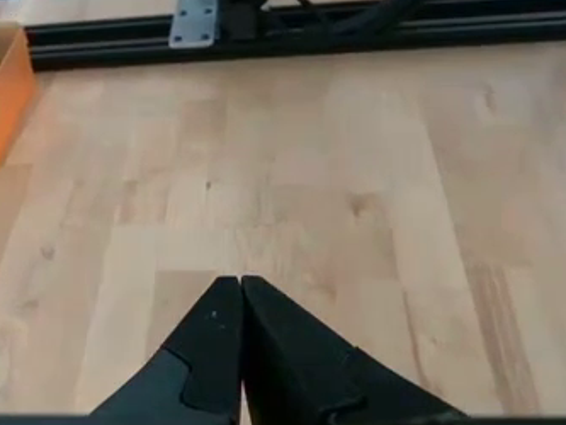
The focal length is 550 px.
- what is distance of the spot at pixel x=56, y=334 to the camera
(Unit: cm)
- 39.7 centimeters
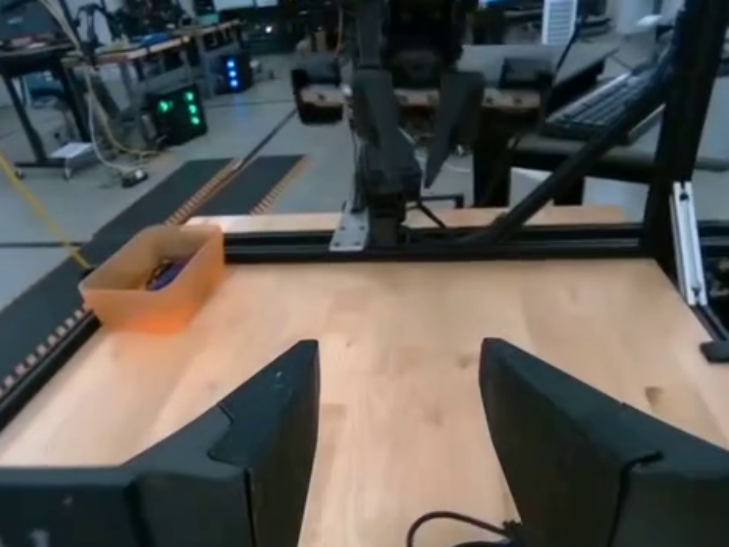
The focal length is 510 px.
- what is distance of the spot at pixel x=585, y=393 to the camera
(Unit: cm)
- 7.8 centimeters
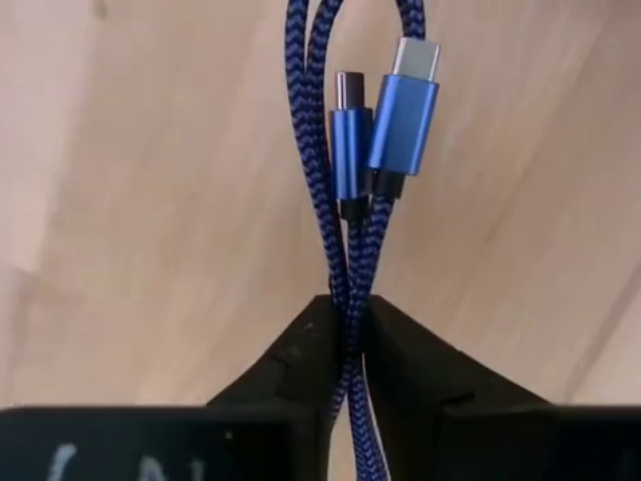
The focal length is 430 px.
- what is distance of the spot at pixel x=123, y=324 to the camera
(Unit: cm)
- 15.0 centimeters
